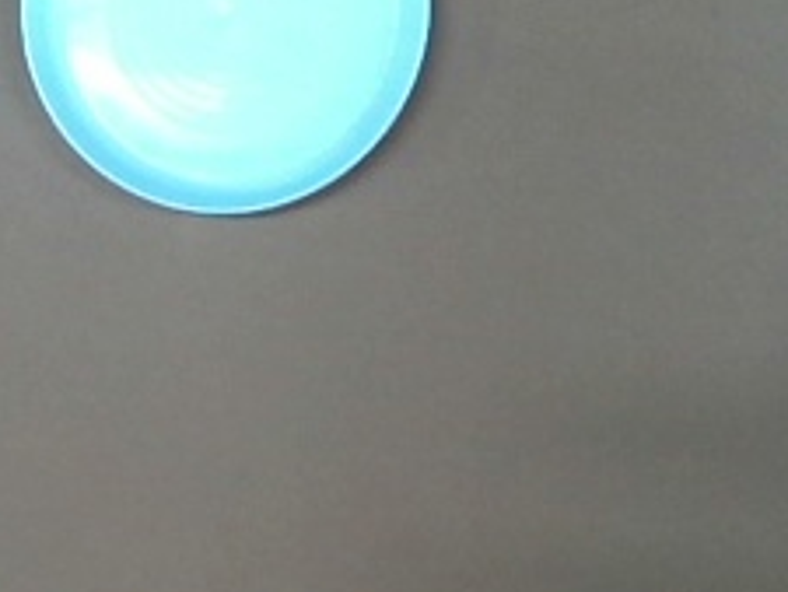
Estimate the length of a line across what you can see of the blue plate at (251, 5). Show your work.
Physical span ≈ 18.7 cm
Endpoints: (22, 5), (429, 5)
Span in the image = 429 - 22 = 407 px
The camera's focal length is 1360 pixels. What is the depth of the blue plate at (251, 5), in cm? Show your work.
Distance from the camera = focal length · physical span / span in the image = 1360 · 18.7 / 407 = 62.5 cm
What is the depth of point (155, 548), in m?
0.658
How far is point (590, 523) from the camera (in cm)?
63.6
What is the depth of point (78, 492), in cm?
65.9
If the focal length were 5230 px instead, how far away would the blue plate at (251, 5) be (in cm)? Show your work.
Distance from the camera = focal length · physical span / span in the image = 5230 · 18.7 / 407 = 240.3 cm
